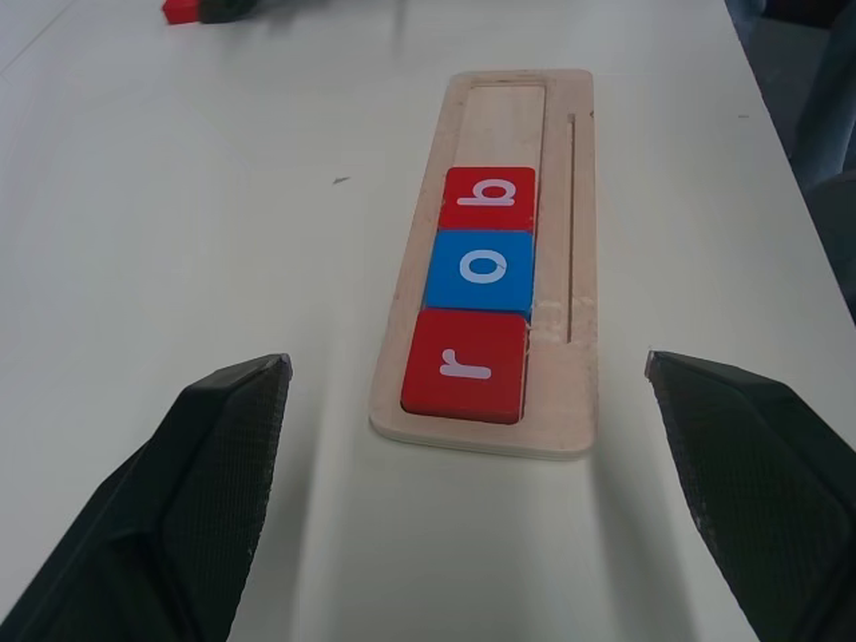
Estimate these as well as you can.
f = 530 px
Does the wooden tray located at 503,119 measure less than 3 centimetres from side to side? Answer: nope
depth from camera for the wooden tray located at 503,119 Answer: It's 20.6 centimetres away.
